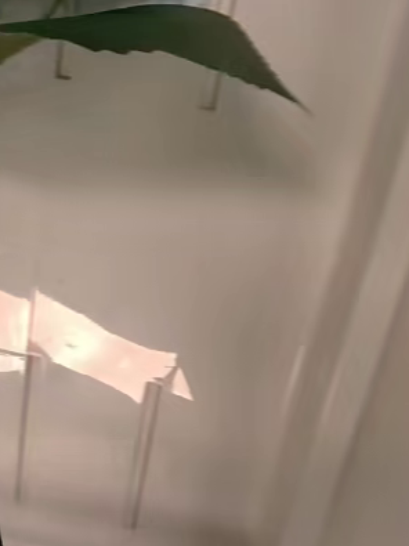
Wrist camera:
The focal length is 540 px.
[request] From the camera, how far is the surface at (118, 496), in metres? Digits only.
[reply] 0.238
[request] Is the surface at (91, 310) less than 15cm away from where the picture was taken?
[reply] No
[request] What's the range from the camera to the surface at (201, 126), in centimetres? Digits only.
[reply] 18.3
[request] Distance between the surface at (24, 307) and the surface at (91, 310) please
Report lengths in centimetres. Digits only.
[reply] 2.6
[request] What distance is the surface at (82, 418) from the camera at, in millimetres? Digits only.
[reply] 227
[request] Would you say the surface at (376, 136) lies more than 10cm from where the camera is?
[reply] Yes
